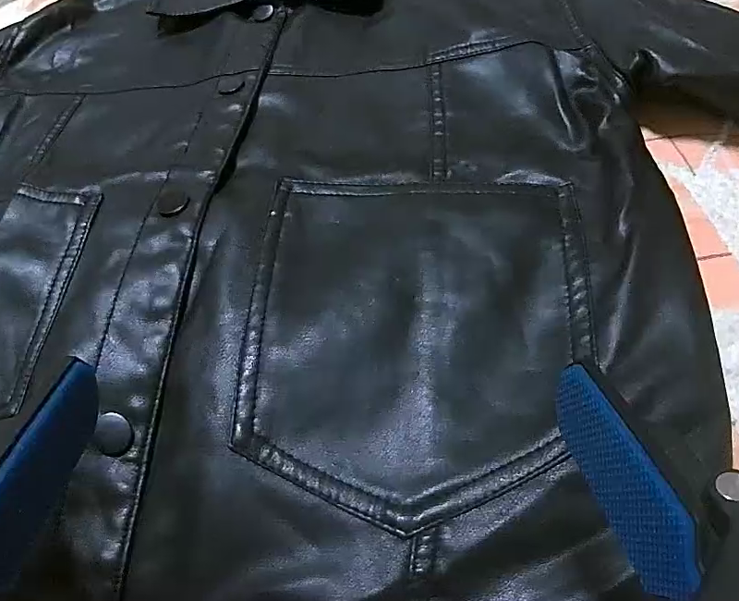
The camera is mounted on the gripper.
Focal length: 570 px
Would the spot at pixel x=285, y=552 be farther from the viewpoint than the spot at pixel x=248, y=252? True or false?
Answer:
False
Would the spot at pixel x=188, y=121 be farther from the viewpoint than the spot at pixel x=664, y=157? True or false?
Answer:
True
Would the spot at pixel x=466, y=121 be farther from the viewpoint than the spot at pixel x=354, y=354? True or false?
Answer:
True
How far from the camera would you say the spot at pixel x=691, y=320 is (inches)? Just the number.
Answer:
7.5
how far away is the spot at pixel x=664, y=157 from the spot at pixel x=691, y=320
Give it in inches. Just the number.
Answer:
4.4
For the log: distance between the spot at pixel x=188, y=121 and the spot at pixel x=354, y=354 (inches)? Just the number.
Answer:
7.2
